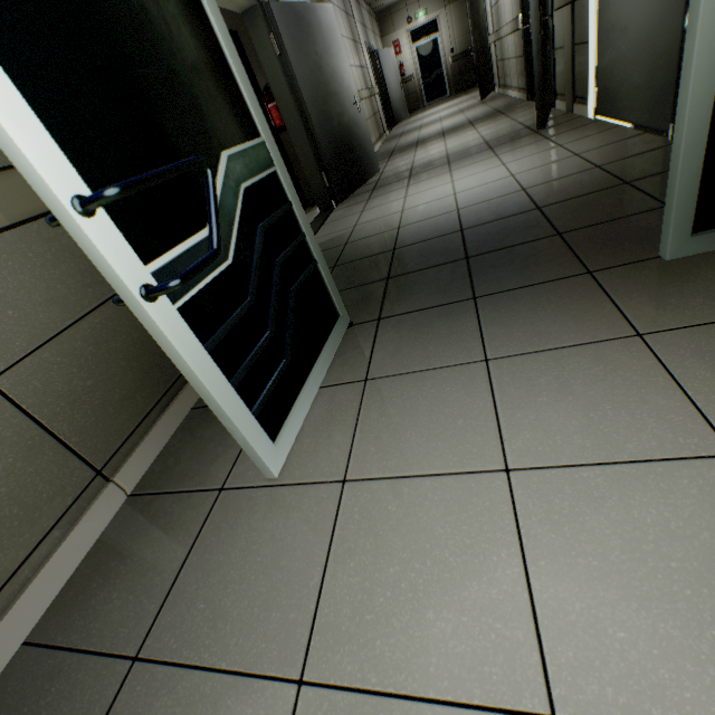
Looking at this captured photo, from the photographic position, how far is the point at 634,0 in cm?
266

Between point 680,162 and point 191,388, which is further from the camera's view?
point 191,388

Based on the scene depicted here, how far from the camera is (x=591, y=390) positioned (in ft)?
3.66

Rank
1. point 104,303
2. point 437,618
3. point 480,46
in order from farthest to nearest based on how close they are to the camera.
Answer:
point 480,46
point 104,303
point 437,618

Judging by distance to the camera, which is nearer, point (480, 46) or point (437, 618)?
point (437, 618)

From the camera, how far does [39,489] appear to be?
1.23 meters

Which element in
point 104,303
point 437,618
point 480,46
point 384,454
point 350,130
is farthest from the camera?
point 480,46

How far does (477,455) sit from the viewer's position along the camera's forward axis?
1.07 meters

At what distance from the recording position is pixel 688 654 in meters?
0.62

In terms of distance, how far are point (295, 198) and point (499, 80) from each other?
9995mm

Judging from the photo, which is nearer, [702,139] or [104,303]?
[702,139]

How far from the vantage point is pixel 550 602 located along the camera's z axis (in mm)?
743

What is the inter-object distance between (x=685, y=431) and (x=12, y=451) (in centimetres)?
201

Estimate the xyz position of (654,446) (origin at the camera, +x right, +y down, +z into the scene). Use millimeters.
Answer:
(762, 228, 918)

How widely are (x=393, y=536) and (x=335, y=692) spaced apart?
34 centimetres

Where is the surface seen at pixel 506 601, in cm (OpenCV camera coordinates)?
(32, 53, 77)

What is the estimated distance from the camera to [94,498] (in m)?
1.39

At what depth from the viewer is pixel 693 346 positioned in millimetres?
1112

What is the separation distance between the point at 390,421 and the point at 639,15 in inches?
142

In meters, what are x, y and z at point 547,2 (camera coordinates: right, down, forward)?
(2.32, -4.33, 4.36)

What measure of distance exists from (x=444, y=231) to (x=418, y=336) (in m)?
1.33

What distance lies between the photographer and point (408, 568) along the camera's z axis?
2.92 ft

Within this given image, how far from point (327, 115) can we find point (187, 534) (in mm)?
4847
